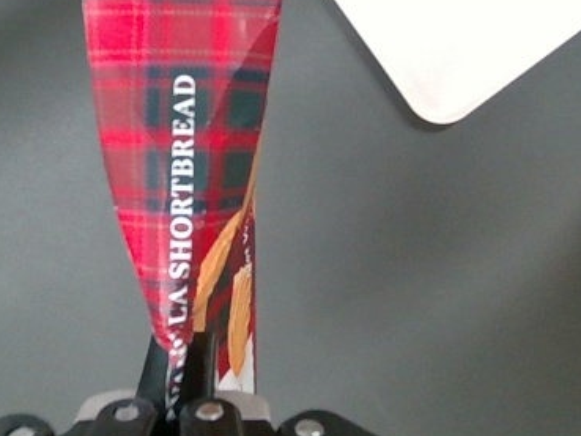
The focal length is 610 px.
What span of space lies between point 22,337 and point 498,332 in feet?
1.466

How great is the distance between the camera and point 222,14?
0.386ft

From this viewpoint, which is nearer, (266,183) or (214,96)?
(214,96)

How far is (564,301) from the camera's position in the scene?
0.616 meters

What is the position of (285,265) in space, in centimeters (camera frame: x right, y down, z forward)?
(-0.6, 4.3, 57.5)

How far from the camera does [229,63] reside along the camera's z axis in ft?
0.393

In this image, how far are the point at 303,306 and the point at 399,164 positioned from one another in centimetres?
15.9

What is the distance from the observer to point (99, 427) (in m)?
0.112

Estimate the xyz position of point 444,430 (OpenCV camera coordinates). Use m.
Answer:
(0.145, 0.202, 0.622)

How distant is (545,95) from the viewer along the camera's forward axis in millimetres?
581

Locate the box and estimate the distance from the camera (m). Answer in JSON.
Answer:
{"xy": [183, 117], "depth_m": 0.121}

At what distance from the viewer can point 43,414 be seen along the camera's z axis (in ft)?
1.866

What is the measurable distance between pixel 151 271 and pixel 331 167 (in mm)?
446

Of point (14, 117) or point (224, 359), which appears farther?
point (14, 117)

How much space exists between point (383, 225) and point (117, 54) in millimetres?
479

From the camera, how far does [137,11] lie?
0.116 m

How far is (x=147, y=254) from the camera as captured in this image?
12.8cm

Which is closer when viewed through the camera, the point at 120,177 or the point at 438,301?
the point at 120,177
